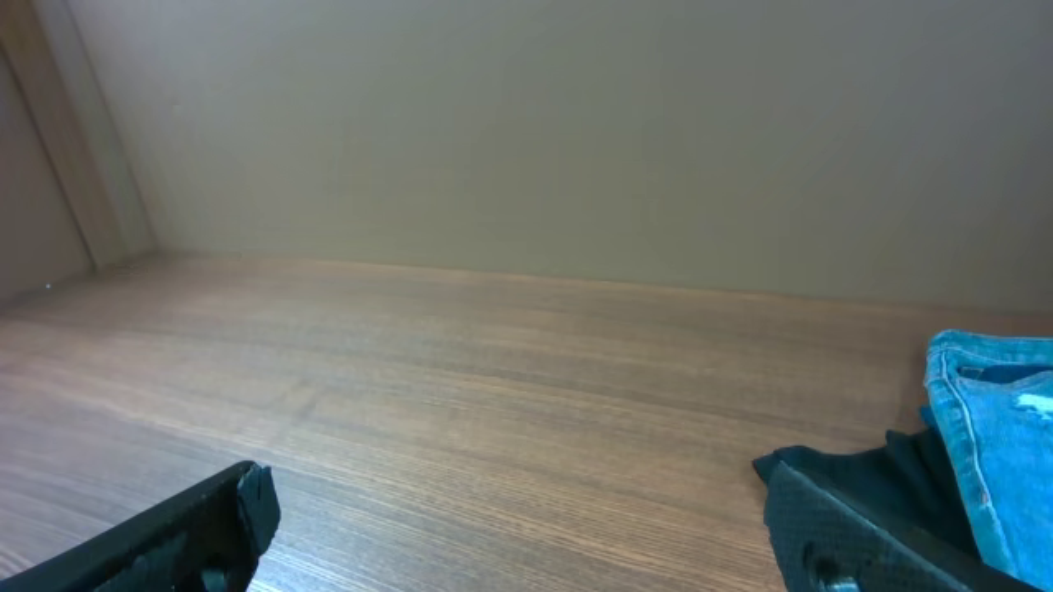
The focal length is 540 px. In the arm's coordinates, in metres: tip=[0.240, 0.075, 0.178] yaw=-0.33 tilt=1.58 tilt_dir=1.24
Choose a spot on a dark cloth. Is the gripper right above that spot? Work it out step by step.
Dark cloth: pixel (897, 476)
Spot straight below the gripper: below the image
Gap right in the image ≈ 0.216 m
Gap up in the image ≈ 0.181 m
Image right, in the arm's axes = (cos(yaw), sin(yaw)) = (cos(-0.33), sin(-0.33)) = (0.946, -0.324)
Image up, in the arm's axes = (-sin(yaw), cos(yaw)) = (0.324, 0.946)
Move = gap right × image right + gap up × image up = 0.216 × (0.946, -0.324) + 0.181 × (0.324, 0.946) = (0.263, 0.101) m
New position = tip + move = (0.240, 0.075) + (0.263, 0.101) = (0.503, 0.176) m
Length of the move = √(0.263² + 0.101²) = 0.282 m
Lined up (within 0.02 m)? 0.282 ≥ 0.02, so no
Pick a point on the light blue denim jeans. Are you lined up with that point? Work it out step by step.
Light blue denim jeans: pixel (989, 375)
Spot straight below the gripper: below the image
Gap right in the image ≈ 0.324 m
Gap up in the image ≈ 0.255 m
Image right, in the arm's axes = (cos(yaw), sin(yaw)) = (cos(-0.33), sin(-0.33)) = (0.946, -0.324)
Image up, in the arm's axes = (-sin(yaw), cos(yaw)) = (0.324, 0.946)
Move = gap right × image right + gap up × image up = 0.324 × (0.946, -0.324) + 0.255 × (0.324, 0.946) = (0.389, 0.136) m
New position = tip + move = (0.240, 0.075) + (0.389, 0.136) = (0.629, 0.211) m
Length of the move = √(0.389² + 0.136²) = 0.412 m
Lined up (within 0.02 m)? 0.412 ≥ 0.02, so no
